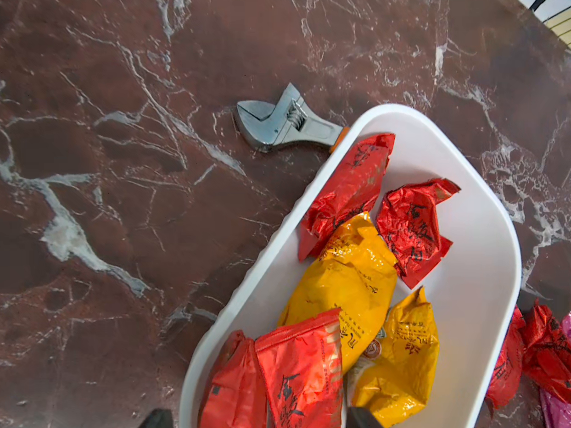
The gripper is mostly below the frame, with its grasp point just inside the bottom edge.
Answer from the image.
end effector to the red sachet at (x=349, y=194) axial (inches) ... 4.8
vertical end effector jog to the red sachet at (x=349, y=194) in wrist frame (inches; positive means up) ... +1.1
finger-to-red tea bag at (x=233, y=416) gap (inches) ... 1.5
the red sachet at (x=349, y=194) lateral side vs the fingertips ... right
